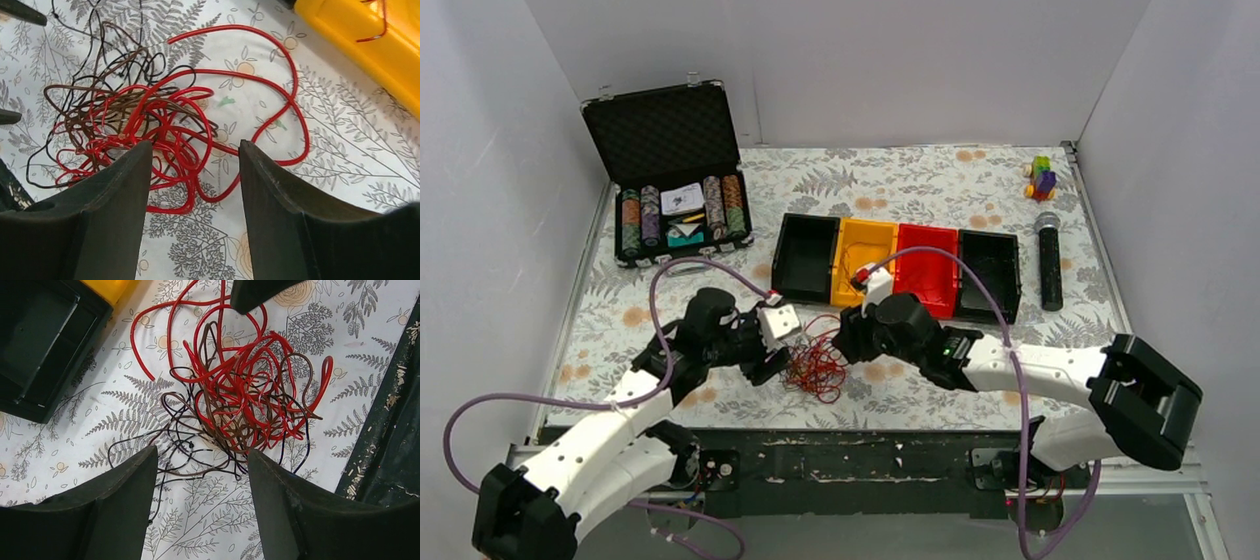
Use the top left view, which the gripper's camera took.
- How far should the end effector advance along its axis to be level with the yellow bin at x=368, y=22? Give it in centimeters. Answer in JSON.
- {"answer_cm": 6.3}
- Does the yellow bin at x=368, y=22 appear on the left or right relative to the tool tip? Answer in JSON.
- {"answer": "right"}
